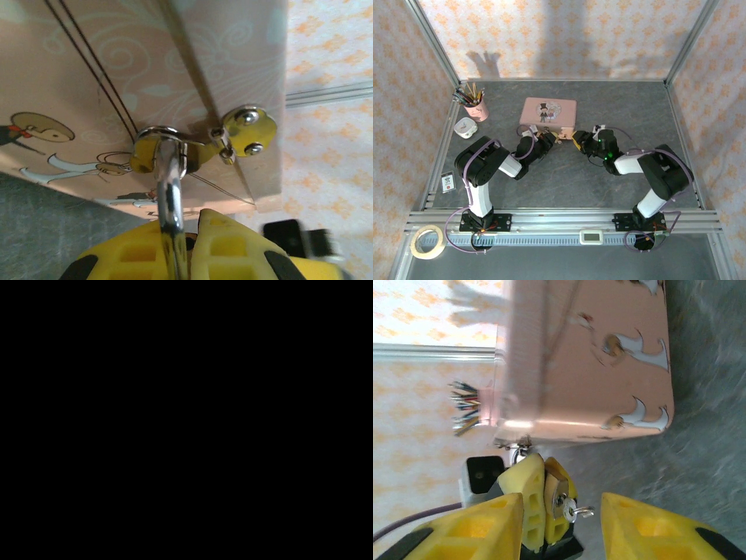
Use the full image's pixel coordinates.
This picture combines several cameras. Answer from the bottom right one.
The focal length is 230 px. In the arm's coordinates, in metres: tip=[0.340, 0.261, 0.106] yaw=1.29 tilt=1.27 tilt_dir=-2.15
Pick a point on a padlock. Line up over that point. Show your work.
Padlock: at (555, 494)
Going straight down, the gripper lands at: (721, 475)
Error right in the picture ≈ -0.055 m
Error up in the picture ≈ -0.026 m
Picture right, in the arm's axes = (cos(yaw), sin(yaw)) = (cos(1.29), sin(1.29)) = (0.277, 0.961)
Picture up, in the arm's axes = (-sin(yaw), cos(yaw)) = (-0.961, 0.277)
Move = error right · picture right + error up · picture up = -0.055 · (0.277, 0.961) + (-0.026) · (-0.961, 0.277) = (0.010, -0.060) m
Target = tip + move = (0.340, 0.261) + (0.010, -0.060) = (0.350, 0.201) m
Length of the move = √(0.010² + (-0.060)²) = 0.061 m
Lined up to begin with (within 0.02 m)? 0.061 ≥ 0.02, so no
